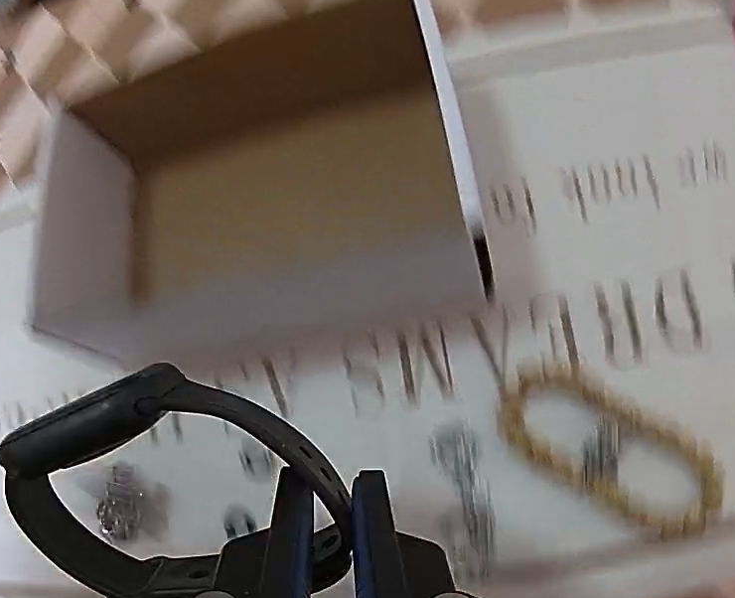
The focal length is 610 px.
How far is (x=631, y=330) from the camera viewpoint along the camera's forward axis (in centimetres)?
22.9

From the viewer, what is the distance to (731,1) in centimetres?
54.2

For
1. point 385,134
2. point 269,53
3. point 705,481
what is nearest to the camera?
point 705,481

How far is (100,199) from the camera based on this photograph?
0.282 metres

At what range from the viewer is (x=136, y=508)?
0.258 m

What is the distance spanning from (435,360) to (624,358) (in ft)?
0.251

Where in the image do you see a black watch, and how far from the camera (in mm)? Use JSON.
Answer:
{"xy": [97, 441], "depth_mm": 110}

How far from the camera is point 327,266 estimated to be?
196mm

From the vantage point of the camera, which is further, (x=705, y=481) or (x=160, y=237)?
(x=160, y=237)

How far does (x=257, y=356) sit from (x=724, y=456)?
0.660 feet

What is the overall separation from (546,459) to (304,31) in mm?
201

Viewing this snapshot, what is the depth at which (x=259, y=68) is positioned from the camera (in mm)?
262

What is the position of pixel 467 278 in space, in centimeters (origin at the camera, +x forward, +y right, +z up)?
(22.1, 3.6, 0.8)

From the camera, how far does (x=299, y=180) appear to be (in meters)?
0.287

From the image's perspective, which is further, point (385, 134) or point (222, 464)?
point (385, 134)

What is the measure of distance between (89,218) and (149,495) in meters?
0.134

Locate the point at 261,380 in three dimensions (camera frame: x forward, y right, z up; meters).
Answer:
(0.262, -0.046, -0.036)

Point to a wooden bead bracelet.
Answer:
(619,456)

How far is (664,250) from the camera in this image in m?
0.235
